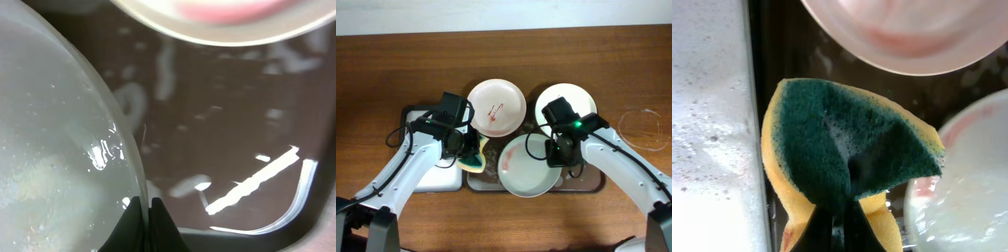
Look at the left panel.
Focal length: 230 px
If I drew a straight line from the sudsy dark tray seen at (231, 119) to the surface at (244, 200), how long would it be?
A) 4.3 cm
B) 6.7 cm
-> B
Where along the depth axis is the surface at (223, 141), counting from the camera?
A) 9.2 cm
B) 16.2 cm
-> B
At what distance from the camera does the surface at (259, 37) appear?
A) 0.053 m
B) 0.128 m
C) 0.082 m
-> B
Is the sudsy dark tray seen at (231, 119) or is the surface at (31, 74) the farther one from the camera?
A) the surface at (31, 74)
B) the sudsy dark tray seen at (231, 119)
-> B
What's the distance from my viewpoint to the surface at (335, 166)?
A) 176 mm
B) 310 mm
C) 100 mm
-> A
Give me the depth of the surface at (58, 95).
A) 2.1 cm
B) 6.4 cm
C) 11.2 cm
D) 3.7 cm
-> C
